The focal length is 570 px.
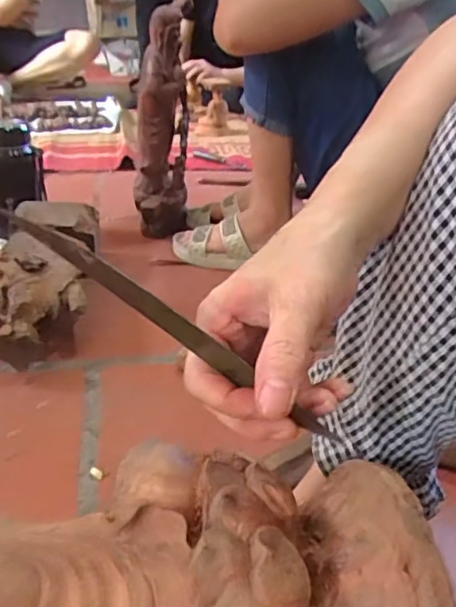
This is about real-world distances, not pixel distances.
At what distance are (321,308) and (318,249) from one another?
0.108 ft

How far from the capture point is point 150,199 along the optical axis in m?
1.045

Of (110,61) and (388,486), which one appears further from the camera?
(110,61)

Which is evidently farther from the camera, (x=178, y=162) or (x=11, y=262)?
(x=178, y=162)

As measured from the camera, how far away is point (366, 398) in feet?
1.258

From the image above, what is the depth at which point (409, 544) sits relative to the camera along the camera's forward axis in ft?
0.893

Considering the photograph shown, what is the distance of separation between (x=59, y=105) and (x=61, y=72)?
0.252m

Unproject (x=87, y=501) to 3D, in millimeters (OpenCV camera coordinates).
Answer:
(-138, 195, 564)

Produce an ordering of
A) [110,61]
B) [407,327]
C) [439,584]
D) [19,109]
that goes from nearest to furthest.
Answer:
1. [439,584]
2. [407,327]
3. [19,109]
4. [110,61]

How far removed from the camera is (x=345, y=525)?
30.8cm

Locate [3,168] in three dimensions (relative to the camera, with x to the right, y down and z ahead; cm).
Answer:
(-38.2, -23.1, 96.5)

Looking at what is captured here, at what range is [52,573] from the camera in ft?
0.844

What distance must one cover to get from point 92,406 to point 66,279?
189 millimetres

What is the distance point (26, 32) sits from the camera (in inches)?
76.39

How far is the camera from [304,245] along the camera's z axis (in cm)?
28.8

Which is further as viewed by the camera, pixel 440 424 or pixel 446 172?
pixel 440 424

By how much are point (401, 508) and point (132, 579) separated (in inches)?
5.36

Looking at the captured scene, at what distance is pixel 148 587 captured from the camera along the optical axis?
0.254m

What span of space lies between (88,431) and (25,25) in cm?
176.3

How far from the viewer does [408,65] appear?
36.1 centimetres

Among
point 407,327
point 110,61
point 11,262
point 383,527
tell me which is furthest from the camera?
point 110,61

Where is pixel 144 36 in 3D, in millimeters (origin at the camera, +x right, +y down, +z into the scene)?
(-397, -1268, 2668)

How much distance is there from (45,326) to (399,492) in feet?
1.789
